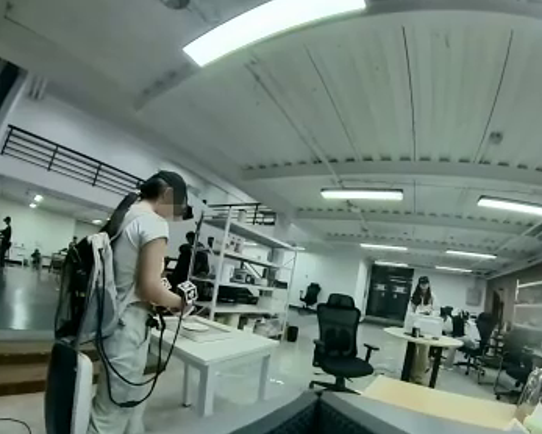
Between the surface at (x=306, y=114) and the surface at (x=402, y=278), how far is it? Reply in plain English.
392 centimeters or so.
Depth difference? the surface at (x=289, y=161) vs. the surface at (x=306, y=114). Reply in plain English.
About 99 centimeters.
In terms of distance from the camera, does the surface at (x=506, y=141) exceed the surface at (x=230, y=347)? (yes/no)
Yes
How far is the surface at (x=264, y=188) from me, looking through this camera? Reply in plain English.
Its depth is about 441 centimeters.
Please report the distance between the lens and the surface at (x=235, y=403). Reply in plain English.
The surface at (x=235, y=403) sits about 165 centimeters away.
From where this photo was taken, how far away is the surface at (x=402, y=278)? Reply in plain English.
About 443 centimeters.
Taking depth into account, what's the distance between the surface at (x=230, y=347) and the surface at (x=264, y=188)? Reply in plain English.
Straight line: 357 centimeters.
